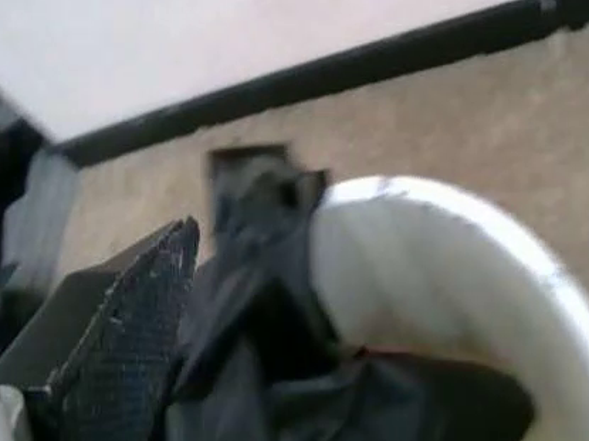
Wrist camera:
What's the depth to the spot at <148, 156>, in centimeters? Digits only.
78.4
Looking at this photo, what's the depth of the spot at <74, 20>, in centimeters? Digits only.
62.0
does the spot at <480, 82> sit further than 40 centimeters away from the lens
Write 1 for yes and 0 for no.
1
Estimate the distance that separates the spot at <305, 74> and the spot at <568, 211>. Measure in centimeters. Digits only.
36.1
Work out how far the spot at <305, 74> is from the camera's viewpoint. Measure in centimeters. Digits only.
64.6
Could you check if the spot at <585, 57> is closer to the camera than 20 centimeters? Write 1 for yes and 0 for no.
0
